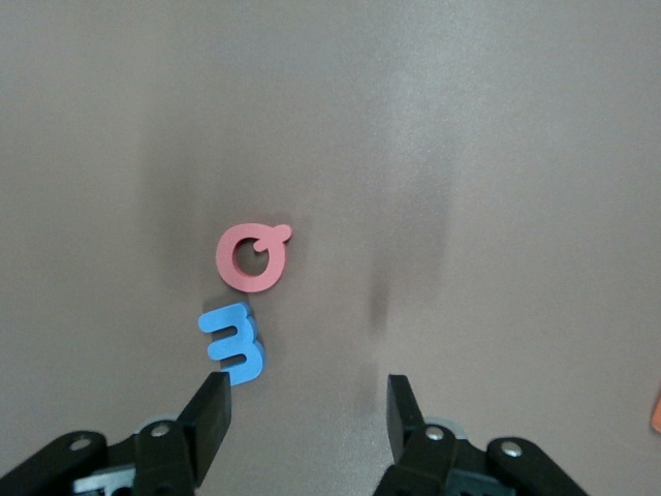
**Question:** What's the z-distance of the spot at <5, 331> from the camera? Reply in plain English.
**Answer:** The spot at <5, 331> sits 200mm from the camera.

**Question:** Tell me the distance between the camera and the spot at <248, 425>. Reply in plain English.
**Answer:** From the lens, the spot at <248, 425> is about 198mm away.

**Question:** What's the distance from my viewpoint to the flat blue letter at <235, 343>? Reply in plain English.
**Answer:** Along the camera's viewing axis, the flat blue letter at <235, 343> is 188mm out.

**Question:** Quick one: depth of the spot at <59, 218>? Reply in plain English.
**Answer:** In camera coordinates, the spot at <59, 218> has a depth of 195mm.

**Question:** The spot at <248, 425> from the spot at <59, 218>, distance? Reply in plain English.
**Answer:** The distance from the spot at <248, 425> to the spot at <59, 218> is 138mm.

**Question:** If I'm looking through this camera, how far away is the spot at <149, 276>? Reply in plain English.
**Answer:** Relative to the camera, the spot at <149, 276> sits at a depth of 196mm.

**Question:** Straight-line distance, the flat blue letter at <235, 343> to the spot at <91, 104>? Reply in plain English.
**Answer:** The estimated distance from the spot at <91, 104> to the flat blue letter at <235, 343> is 135mm.

